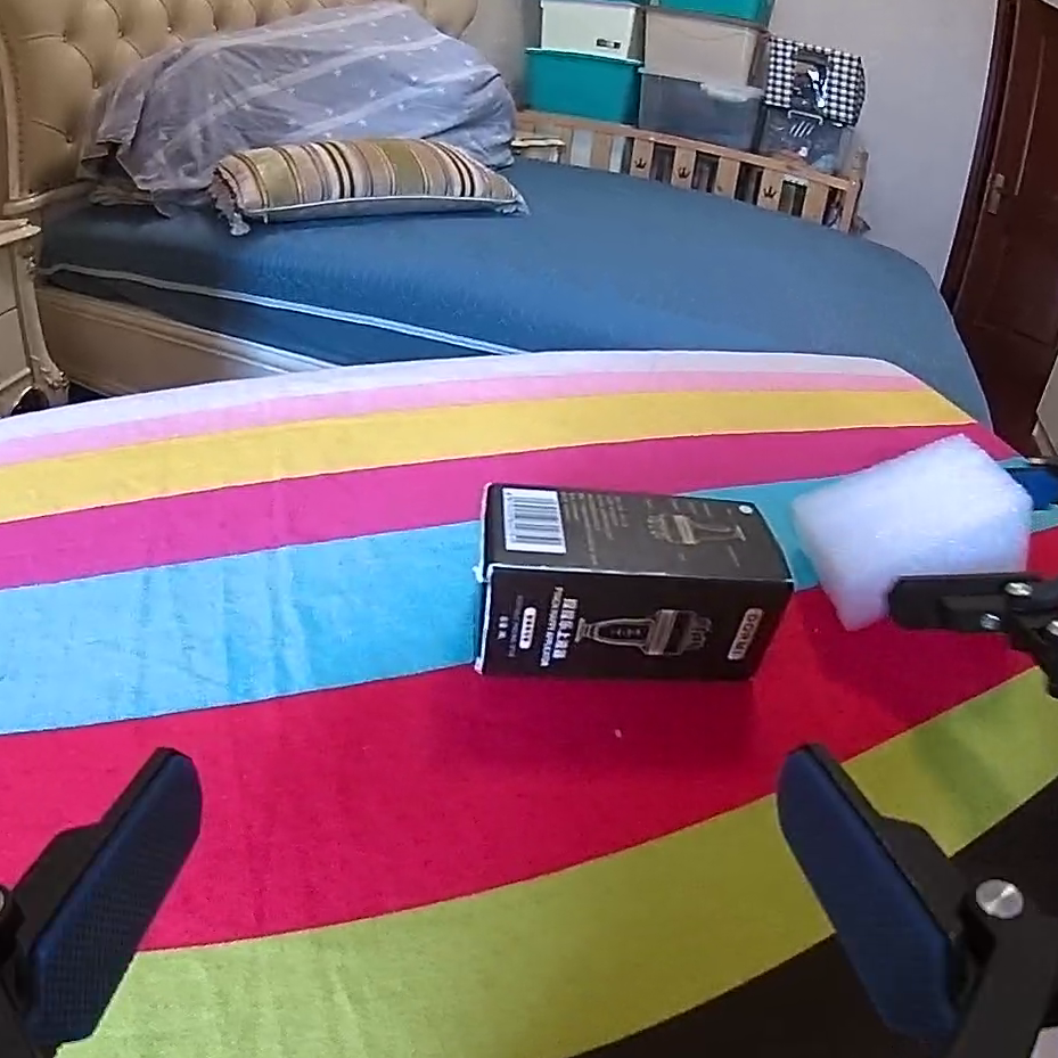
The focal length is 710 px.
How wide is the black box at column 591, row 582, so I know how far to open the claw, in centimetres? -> Approx. 5.4 centimetres
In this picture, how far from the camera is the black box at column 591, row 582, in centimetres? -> Approx. 17.9 centimetres
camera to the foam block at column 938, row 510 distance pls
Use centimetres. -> Approx. 20.9 centimetres
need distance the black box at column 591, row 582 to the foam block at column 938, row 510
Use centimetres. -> Approx. 13.5 centimetres
